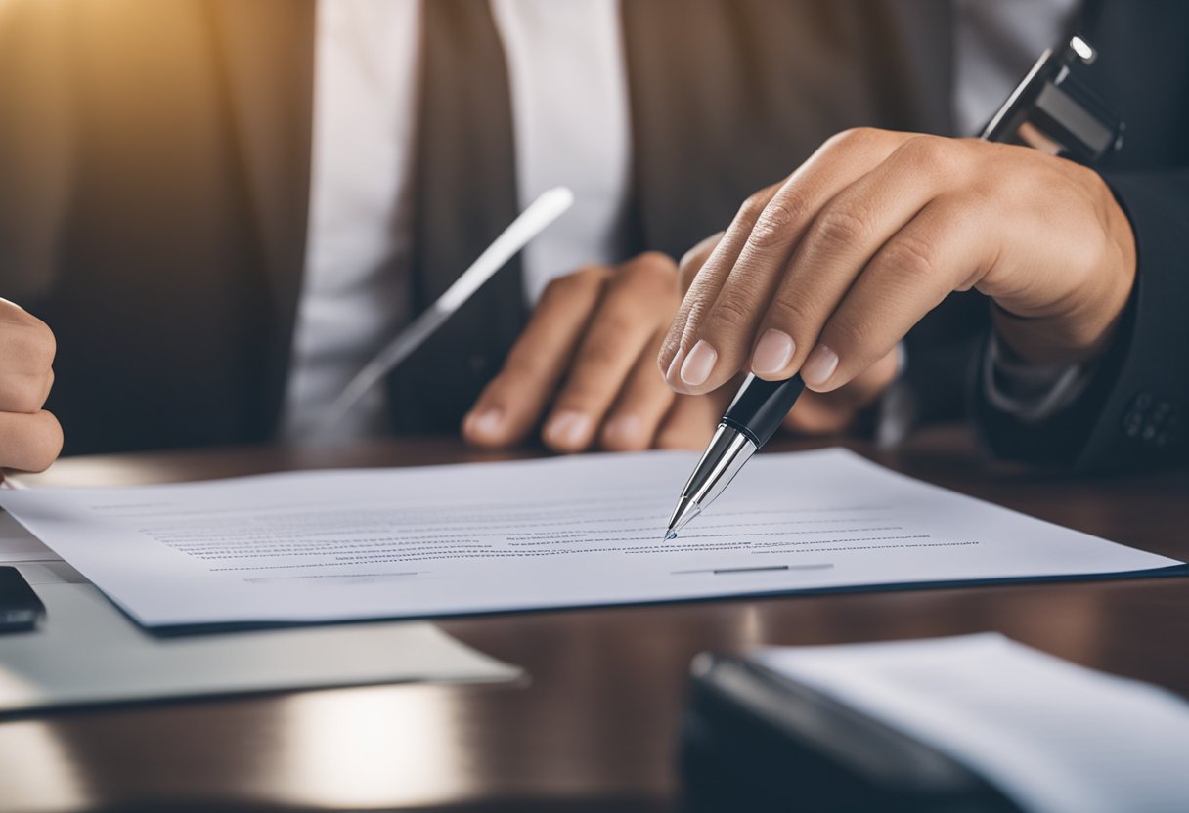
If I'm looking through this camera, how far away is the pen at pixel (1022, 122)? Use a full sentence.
The depth of the pen at pixel (1022, 122) is 419 millimeters.
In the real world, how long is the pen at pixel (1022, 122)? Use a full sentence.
Along its longest axis, the pen at pixel (1022, 122) measures 145 millimeters.
